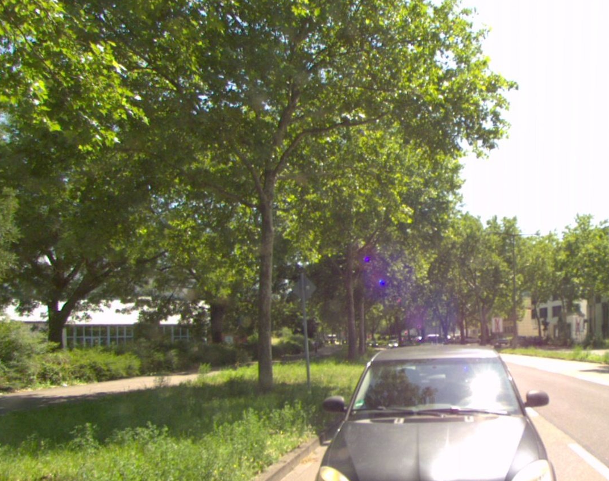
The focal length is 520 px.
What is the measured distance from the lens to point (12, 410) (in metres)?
13.7

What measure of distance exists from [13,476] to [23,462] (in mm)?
378

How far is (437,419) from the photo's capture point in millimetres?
4476

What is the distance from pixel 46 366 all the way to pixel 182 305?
20.5 meters

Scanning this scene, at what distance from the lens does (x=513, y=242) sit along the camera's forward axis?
5204 centimetres

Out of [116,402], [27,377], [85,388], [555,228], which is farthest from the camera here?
[555,228]

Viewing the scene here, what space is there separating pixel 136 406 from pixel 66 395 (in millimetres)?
4819

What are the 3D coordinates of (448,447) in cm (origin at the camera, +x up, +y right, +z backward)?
(-137, 96, -318)

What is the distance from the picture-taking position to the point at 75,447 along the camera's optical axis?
8.03 m

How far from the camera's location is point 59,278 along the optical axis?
31.4 m

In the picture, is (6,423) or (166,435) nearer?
(166,435)

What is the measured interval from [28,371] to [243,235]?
7.69m

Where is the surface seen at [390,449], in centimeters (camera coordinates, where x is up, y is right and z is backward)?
(-139, 58, -330)

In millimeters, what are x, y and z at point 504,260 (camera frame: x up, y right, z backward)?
(-1628, 21431, -52324)

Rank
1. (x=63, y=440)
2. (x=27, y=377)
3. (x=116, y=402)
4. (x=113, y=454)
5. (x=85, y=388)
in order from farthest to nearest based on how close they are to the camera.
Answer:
(x=85, y=388) > (x=27, y=377) > (x=116, y=402) > (x=63, y=440) > (x=113, y=454)

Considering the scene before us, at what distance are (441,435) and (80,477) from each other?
448 centimetres

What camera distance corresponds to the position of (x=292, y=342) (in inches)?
2214

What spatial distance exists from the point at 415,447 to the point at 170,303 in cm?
4011

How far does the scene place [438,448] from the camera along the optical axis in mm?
3214

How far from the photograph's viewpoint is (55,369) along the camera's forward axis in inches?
755

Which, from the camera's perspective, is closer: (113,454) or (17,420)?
(113,454)

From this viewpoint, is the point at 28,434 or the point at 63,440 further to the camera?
the point at 28,434

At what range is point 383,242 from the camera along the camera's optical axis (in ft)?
116
